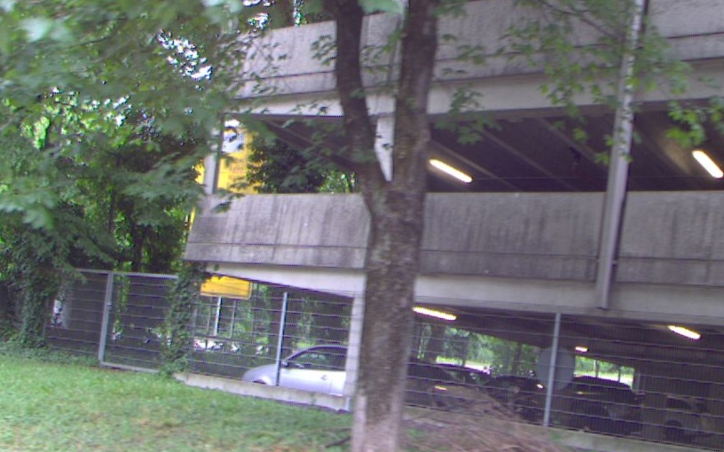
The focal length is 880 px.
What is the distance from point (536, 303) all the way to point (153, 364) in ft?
35.1

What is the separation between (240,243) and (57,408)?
6.01m

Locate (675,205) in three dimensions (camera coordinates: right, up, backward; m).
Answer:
(4.08, 0.27, -11.26)

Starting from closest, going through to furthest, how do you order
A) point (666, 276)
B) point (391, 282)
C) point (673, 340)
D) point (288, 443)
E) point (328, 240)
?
point (391, 282)
point (288, 443)
point (666, 276)
point (328, 240)
point (673, 340)

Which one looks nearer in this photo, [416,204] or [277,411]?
[416,204]

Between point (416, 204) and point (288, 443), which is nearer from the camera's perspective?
point (416, 204)

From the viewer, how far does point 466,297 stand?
12971 mm

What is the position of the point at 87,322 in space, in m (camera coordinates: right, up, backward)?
(-7.07, -2.45, -23.26)

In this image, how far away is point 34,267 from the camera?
18.9m

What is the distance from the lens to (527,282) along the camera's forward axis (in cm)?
1245

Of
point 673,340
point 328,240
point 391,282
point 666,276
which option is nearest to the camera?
point 391,282

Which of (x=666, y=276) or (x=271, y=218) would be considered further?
(x=271, y=218)

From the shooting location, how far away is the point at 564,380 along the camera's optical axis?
11.8 m

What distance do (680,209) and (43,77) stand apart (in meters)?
8.15

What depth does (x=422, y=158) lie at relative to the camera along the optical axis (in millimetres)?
8187

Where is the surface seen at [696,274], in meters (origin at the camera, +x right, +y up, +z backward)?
(4.23, -0.57, -10.80)

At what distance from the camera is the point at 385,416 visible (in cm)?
785

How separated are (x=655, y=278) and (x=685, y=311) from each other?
565mm

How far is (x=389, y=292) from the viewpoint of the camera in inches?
316

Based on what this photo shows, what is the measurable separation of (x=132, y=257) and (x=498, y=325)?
31.7 ft

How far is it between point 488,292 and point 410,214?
4983 mm

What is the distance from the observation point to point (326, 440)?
30.4 feet

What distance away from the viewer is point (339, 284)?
14.5m
